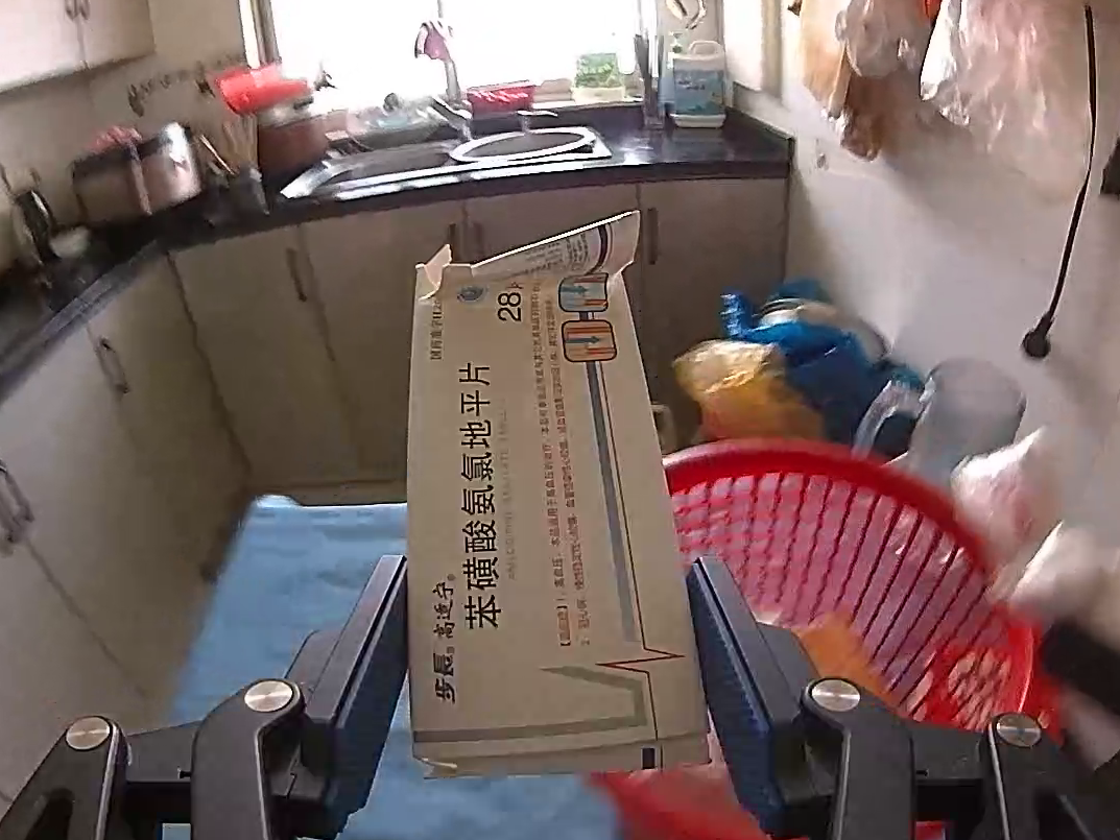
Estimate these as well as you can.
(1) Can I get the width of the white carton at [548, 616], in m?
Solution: 0.05 m
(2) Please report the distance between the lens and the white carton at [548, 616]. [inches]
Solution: 4 in
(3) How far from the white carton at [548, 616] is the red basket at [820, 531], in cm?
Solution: 24 cm
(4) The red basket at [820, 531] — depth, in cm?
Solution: 30 cm
